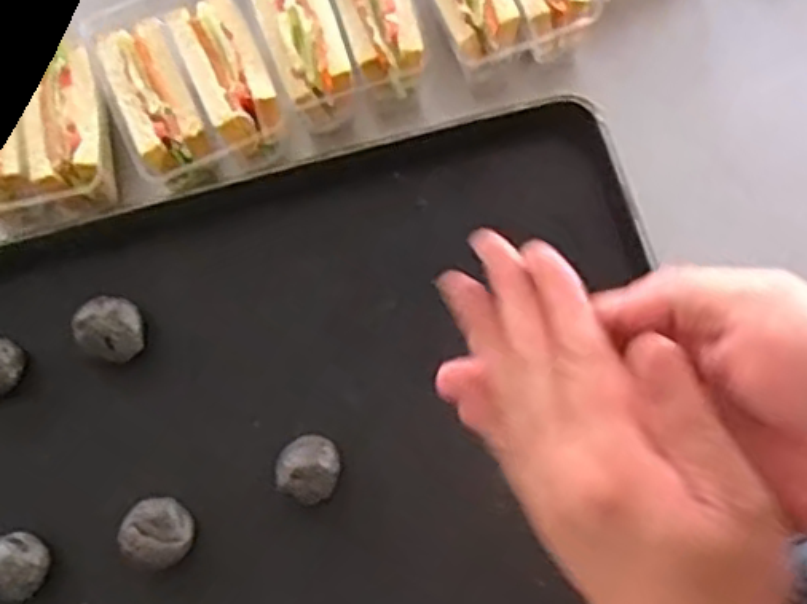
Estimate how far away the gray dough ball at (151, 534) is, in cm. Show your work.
Edge pixels: (116, 535), (196, 535)
True span: about 5.1 cm
Span in the image = 196 - 116 = 80 px
Focal length: about 940 px
Depth = focal length * true span / span in the image = 940 * 5.1 / 80 = 59.9 cm
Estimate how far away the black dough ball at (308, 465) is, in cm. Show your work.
Edge pixels: (308, 434), (308, 506)
True span: about 4.6 cm
Span in the image = 506 - 434 = 72 px
Depth = focal length * true span / span in the image = 940 * 4.6 / 72 = 60.1 cm
